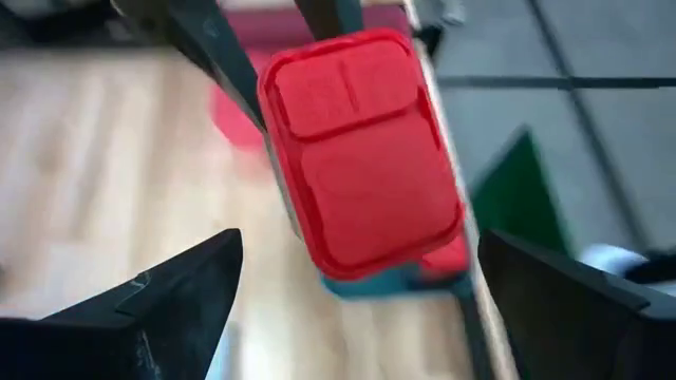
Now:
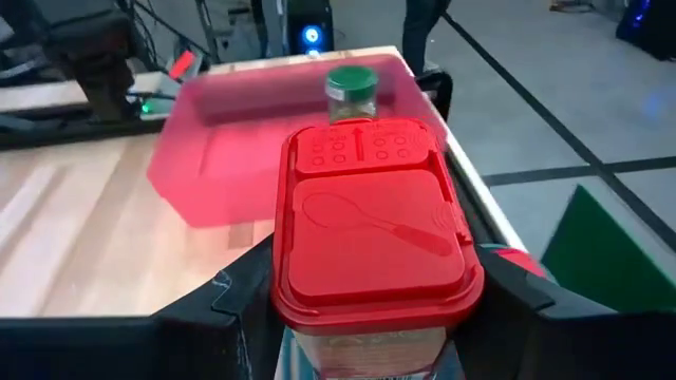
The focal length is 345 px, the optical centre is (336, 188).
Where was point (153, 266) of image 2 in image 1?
[212, 177]
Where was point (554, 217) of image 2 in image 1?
[513, 124]
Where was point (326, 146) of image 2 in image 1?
moved
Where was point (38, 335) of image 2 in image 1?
on the gripper
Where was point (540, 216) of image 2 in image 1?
[502, 122]
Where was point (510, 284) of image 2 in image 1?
on the gripper
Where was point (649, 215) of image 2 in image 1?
[591, 131]
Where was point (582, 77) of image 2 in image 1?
out of view
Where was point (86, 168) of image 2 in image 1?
[130, 81]
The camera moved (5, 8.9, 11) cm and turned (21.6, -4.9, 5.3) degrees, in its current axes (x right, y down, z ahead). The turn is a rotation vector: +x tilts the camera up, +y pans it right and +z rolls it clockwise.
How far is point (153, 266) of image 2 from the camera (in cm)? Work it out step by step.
In image 1: (212, 177)
Lens distortion: small
With the camera's turn undone = (212, 177) rotated by (-21.6, 4.9, -5.3) degrees = (243, 321)
Shift in x = 243 − 153 = 90 px
Pixels from centre = 243 − 336 = -93 px
Depth = (focal length × move right − pixels from centre × move ahead) ÷ shift = (345 × 5 − (-93) × 11) ÷ 90 = (1725 − (-1023)) ÷ 90 = 2748 ÷ 90 = 30.5 cm
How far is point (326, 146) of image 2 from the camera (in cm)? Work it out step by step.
In image 1: it moved, so can't triangulate
Estimated depth ≈ 9.4 cm
